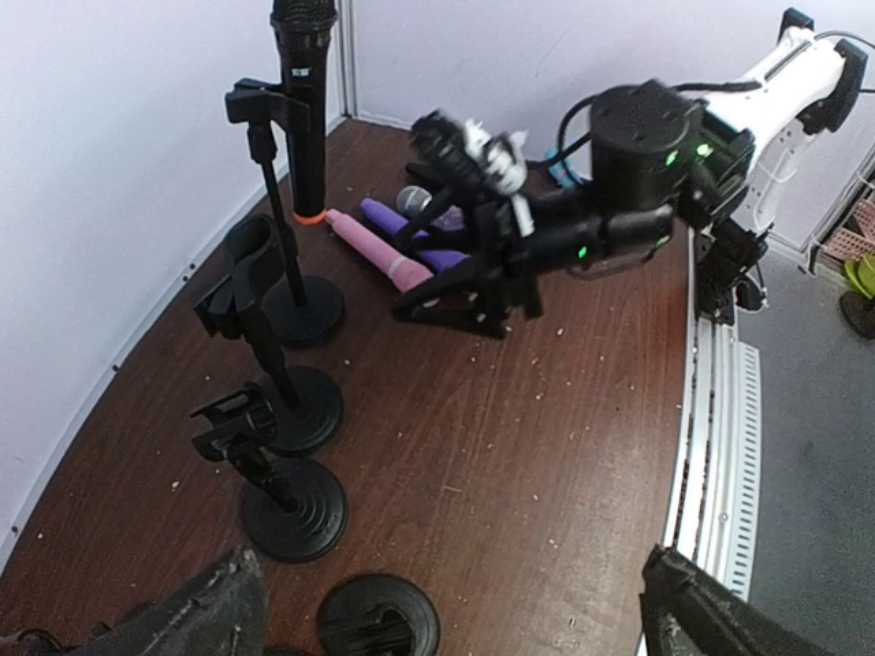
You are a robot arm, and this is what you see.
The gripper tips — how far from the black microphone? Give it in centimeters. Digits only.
33.2

